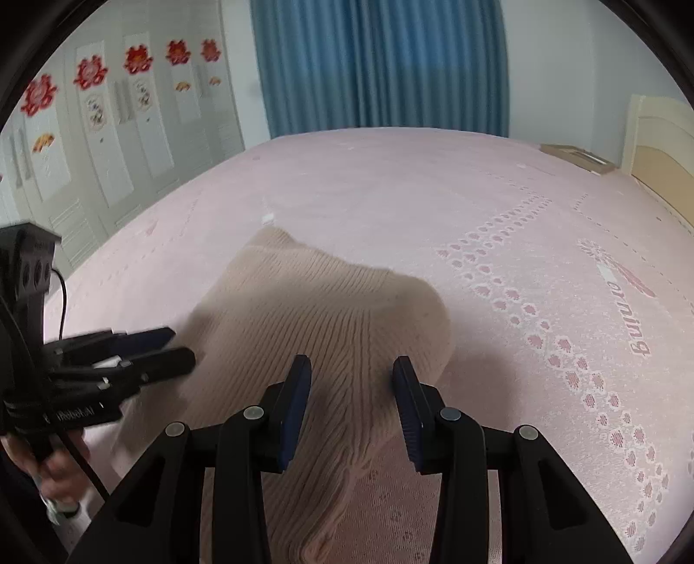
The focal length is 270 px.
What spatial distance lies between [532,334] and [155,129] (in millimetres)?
2108

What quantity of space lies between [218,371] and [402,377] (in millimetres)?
113

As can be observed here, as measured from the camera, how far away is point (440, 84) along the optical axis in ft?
4.404

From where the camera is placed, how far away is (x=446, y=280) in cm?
27.6

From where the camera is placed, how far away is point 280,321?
16.6 cm

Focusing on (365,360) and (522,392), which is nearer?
(365,360)

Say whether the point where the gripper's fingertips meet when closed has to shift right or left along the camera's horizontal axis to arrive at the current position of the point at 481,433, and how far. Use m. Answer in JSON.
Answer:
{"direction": "right", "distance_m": 0.037}

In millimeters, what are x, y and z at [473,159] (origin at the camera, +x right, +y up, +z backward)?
(349, 394, -648)

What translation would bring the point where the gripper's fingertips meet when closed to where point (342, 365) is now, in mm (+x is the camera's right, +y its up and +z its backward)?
(-6, 2, -3)

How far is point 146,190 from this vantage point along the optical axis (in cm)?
127.0

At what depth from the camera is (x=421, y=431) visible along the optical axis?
0.241ft

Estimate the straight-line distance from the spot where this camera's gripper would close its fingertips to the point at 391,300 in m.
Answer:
0.057

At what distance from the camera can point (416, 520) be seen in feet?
0.375

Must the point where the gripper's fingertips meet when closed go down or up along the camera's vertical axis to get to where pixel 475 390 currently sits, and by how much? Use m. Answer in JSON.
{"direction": "down", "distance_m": 0.035}

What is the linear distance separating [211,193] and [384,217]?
1.769 ft

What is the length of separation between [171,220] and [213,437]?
2.223 ft

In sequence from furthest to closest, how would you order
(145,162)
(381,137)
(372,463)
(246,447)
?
(145,162) → (381,137) → (372,463) → (246,447)

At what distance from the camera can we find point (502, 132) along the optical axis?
1.412 meters

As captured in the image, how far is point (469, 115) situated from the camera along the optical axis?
56.31 inches

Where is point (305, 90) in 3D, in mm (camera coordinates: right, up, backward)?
(-361, 1563, -1588)

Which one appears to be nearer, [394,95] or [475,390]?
[475,390]

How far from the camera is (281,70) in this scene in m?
1.488

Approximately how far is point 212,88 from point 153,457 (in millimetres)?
2529

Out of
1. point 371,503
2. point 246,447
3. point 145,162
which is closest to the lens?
point 246,447

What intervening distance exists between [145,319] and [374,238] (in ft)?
1.085

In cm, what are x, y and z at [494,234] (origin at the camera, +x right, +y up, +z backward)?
(20.3, 8.8, -33.9)

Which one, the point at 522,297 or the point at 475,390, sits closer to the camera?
the point at 475,390
